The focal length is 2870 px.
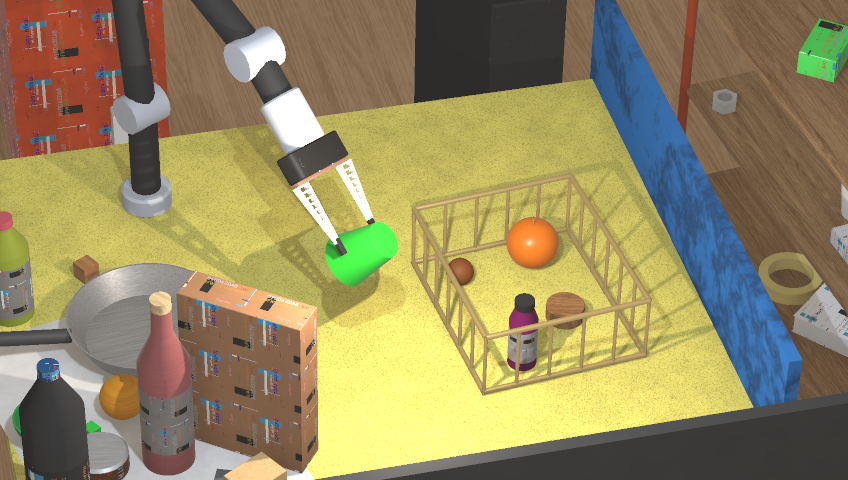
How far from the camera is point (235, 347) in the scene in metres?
3.989

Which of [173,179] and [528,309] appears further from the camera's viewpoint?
[173,179]

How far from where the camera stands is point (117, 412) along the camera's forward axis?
13.571 feet

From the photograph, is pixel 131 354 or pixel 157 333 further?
pixel 131 354

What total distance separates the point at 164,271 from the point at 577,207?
67.6 cm

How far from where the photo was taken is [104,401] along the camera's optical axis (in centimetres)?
413.9

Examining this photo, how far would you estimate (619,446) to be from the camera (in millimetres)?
3729

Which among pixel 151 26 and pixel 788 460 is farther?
pixel 151 26

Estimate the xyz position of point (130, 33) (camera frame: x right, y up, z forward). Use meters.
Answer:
(-0.443, 0.312, 4.329)

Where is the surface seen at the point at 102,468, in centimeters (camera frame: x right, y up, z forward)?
(-45.4, -32.2, 404.3)

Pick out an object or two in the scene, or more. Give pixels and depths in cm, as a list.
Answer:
- cylinder (564, 308): 433.6 cm
- bottle (165, 395): 398.5 cm

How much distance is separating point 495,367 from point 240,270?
1.463 feet

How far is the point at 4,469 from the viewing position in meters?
5.237

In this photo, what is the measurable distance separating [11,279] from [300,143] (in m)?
0.515

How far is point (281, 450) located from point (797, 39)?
3.638ft

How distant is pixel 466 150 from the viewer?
4.673 meters

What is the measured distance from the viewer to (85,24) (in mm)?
5550

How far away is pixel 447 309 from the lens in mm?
4310
